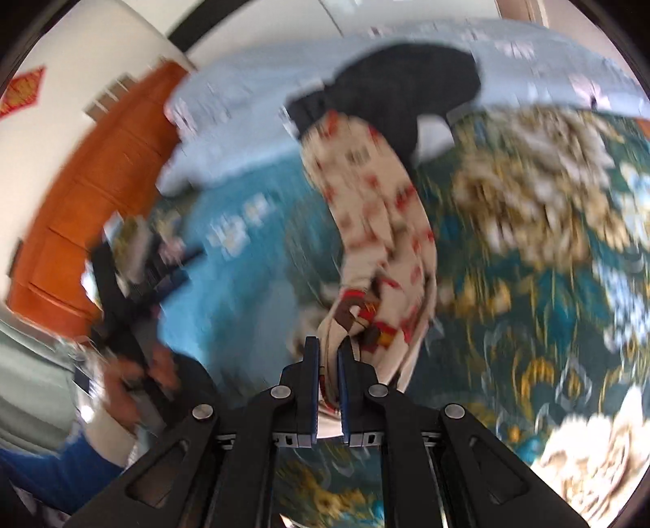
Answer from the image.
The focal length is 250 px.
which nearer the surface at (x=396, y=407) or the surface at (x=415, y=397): surface at (x=396, y=407)
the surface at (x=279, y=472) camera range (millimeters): 264
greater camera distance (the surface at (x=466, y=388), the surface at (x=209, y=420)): surface at (x=466, y=388)
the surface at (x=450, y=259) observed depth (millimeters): 293
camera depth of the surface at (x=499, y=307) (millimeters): 236
